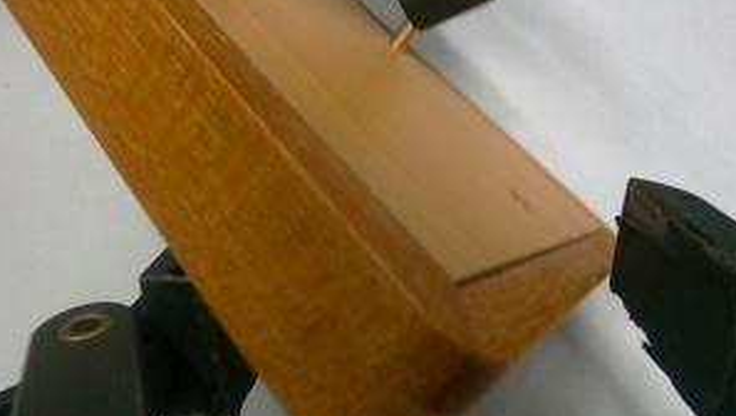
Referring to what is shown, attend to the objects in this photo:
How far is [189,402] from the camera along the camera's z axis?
0.07 meters

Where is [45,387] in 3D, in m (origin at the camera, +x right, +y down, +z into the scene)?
(-0.031, 0.017, 0.054)

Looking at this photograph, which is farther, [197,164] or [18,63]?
[18,63]

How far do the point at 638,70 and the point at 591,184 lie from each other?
81 mm

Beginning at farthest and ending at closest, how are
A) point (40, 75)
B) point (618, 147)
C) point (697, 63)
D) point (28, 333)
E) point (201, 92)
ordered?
point (697, 63)
point (618, 147)
point (40, 75)
point (28, 333)
point (201, 92)

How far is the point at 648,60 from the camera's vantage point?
0.752ft

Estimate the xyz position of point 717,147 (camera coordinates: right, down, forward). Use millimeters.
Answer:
(137, -24, 202)

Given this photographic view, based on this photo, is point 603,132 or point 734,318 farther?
point 603,132

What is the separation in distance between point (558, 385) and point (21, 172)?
14.7 centimetres

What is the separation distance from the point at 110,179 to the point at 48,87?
0.132 ft

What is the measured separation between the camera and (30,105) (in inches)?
6.15

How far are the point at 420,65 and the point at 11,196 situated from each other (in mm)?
127

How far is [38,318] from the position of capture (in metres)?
0.12

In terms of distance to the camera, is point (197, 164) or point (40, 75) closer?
point (197, 164)

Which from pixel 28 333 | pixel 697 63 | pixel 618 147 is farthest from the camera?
pixel 697 63

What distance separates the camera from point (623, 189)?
17.9cm

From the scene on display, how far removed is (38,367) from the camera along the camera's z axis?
5.6 cm

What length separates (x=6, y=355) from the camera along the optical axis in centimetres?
11.7

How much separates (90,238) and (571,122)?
0.524 feet

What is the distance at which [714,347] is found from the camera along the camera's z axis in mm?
68

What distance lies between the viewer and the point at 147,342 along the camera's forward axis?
6.4 centimetres

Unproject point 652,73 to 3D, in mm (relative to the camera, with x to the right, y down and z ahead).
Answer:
(124, -59, 225)

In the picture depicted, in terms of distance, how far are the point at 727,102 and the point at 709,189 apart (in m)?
0.06
